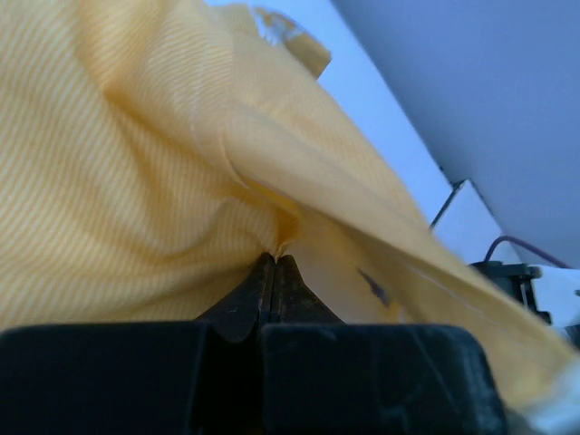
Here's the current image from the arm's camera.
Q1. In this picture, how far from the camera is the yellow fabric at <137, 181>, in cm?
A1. about 15 cm

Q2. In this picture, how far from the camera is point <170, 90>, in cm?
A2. about 15 cm

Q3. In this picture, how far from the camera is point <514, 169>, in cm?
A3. about 59 cm

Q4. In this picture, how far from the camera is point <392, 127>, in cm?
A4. about 58 cm

